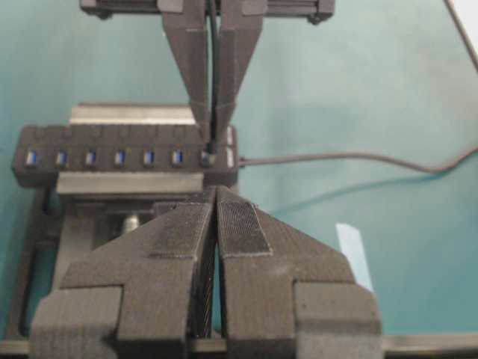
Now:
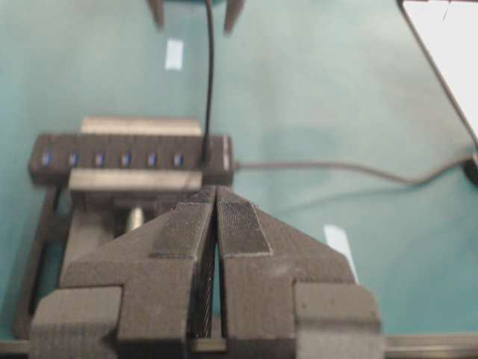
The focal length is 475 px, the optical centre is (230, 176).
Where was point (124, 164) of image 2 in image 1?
[117, 163]
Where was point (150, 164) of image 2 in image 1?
[146, 162]
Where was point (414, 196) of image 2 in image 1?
[436, 186]
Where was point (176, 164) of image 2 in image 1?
[175, 161]
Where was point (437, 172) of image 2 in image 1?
[460, 159]
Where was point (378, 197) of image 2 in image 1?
[396, 188]
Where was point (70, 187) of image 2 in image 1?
[59, 191]
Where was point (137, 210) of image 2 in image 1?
[133, 215]
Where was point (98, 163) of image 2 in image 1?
[88, 163]
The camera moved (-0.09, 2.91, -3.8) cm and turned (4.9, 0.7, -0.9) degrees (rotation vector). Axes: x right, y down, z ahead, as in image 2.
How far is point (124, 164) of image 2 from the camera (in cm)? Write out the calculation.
In image 1: (117, 163)
Lens distortion: small
With the camera's turn undone = (117, 163) rotated by (-4.9, -0.7, 0.9) degrees = (111, 202)
Shift in y = 202 - 164 = 38 px
Pixels from centre = 202 - 176 = 26 px
Depth = (focal length * move down - pixels from centre * move ahead) / shift = (475 * 2.91 - 26 * (-3.8)) / 38 = (1382.25 - (-98.8)) / 38 = 1481.05 / 38 = 39.0 cm
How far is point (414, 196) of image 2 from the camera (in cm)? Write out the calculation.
In image 1: (436, 186)
Lens distortion: small
With the camera's turn undone = (436, 186) rotated by (-4.9, -0.7, 0.9) degrees = (430, 230)
Shift in y = 230 - 196 = 34 px
Pixels from centre = 230 - 176 = 54 px
Depth = (focal length * move down - pixels from centre * move ahead) / shift = (475 * 2.91 - 54 * (-3.8)) / 34 = (1382.25 - (-205.2)) / 34 = 1587.45 / 34 = 46.7 cm
